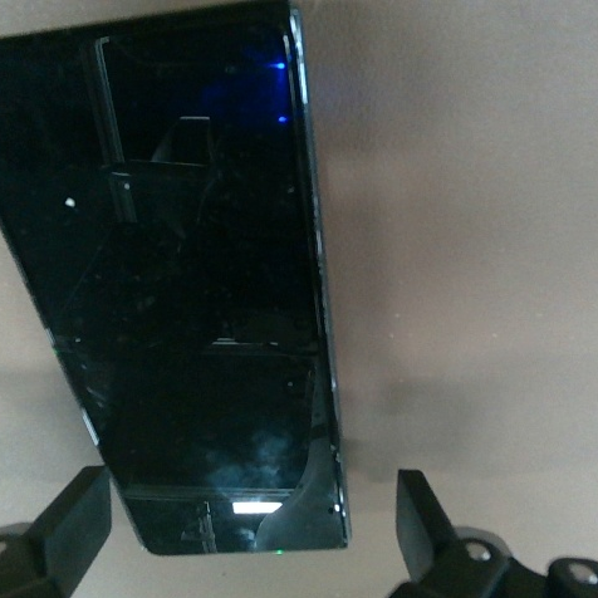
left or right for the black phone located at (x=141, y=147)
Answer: Left
